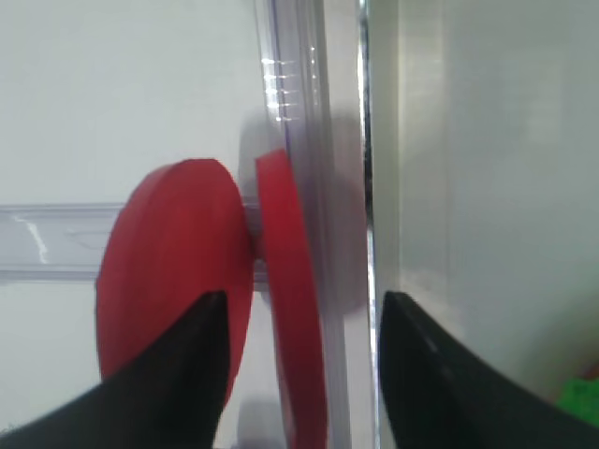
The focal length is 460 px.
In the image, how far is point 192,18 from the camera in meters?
0.153

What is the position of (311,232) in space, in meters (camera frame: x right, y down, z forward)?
(0.004, 0.011, 0.170)

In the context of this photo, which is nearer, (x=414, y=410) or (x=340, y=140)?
(x=414, y=410)

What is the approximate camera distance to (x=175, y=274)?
0.114 metres

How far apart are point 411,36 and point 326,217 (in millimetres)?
66

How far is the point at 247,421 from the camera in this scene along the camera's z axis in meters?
0.212

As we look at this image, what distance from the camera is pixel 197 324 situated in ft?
0.316

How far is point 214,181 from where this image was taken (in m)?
0.138

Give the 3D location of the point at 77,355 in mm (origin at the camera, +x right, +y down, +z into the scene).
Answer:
(-105, 72, 217)

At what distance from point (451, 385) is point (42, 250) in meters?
0.184

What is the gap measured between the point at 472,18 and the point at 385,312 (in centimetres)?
9.1

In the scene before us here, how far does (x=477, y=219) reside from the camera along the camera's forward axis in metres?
0.156

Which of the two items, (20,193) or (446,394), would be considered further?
(20,193)

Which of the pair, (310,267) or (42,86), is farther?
(42,86)

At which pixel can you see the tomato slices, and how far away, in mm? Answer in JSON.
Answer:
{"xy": [280, 308], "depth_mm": 98}

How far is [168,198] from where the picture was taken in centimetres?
11.2

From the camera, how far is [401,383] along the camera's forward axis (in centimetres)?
9.9

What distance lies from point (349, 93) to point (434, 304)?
83 millimetres
